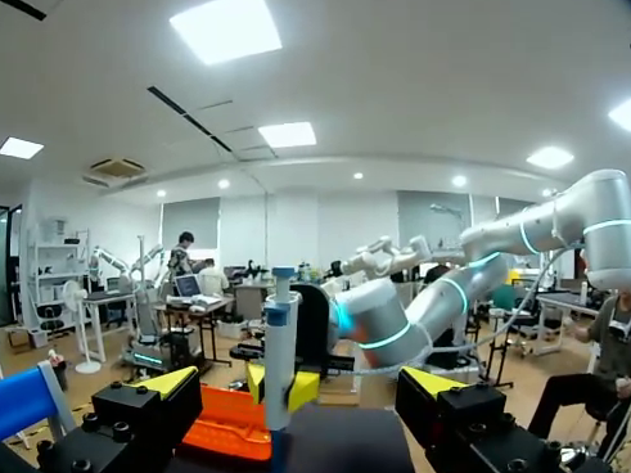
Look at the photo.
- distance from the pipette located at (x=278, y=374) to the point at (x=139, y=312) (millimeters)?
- around 2996 mm
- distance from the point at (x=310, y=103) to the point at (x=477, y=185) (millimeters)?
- around 3780 mm
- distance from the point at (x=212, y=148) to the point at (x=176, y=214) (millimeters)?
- around 2600 mm
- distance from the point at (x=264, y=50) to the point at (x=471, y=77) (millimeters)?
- around 1642 mm
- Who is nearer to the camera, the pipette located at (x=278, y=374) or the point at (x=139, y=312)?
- the pipette located at (x=278, y=374)
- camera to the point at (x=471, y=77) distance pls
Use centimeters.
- around 173.2 cm
